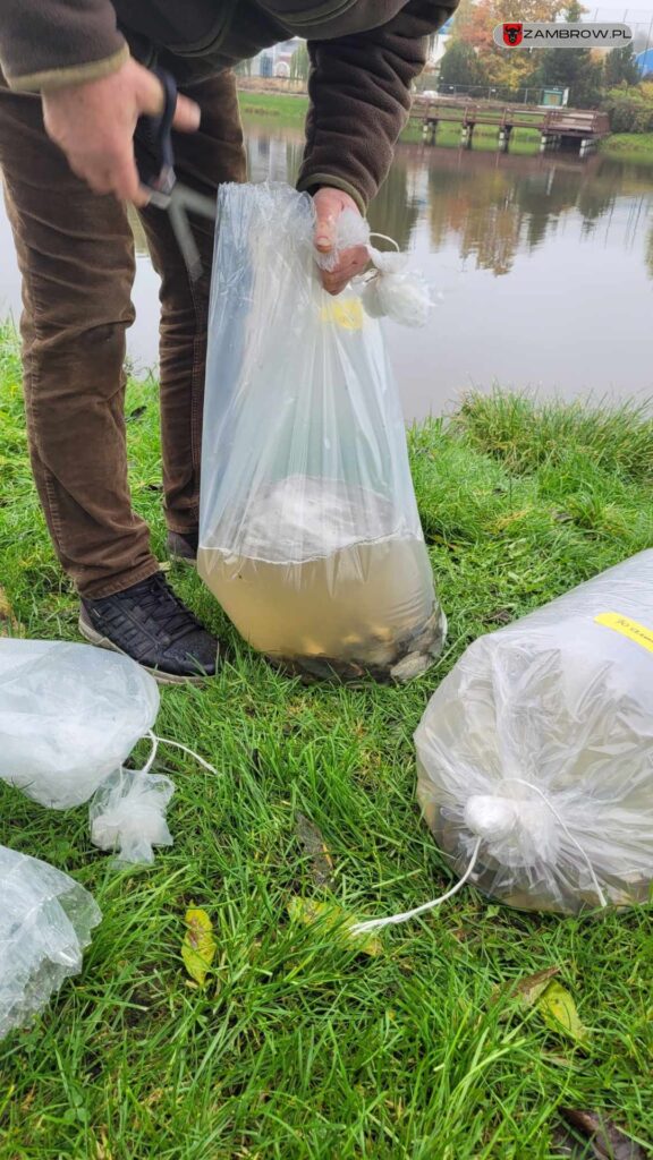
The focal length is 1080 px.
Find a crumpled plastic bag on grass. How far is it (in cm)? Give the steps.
Location: (132, 815)
Opposite edges: (121, 861), (141, 770)
Size in pixels = sqrt((141 - 121)^2 + (861 - 770)^2) = 93 px
Actual size ≈ 12.2 cm
Depth = focal length * actual size / size in pixels = 1080 * 12.2 / 93 = 141.7 cm
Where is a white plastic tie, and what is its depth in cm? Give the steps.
Location: (424, 905)
Opposite edges: (353, 934), (480, 849)
Size in pixels = sqrt((480 - 353)^2 + (934 - 849)^2) = 153 px
Actual size ≈ 19.0 cm
Depth = focal length * actual size / size in pixels = 1080 * 19.0 / 153 = 134.1 cm
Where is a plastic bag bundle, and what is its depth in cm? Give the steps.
Location: (307, 460)
Opposite edges: (251, 188), (353, 675)
Size in pixels = sqrt((353 - 251)^2 + (675 - 188)^2) = 498 px
Actual size ≈ 78.1 cm
Depth = focal length * actual size / size in pixels = 1080 * 78.1 / 498 = 169.4 cm
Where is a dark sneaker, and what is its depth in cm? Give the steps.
Location: (152, 631)
Opposite edges: (83, 599), (217, 664)
Size in pixels = sqrt((217 - 83)^2 + (664 - 599)^2) = 149 px
Actual size ≈ 24.4 cm
Depth = focal length * actual size / size in pixels = 1080 * 24.4 / 149 = 176.9 cm
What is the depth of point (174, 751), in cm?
159.1
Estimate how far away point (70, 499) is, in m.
1.689
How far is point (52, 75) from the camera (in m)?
1.249
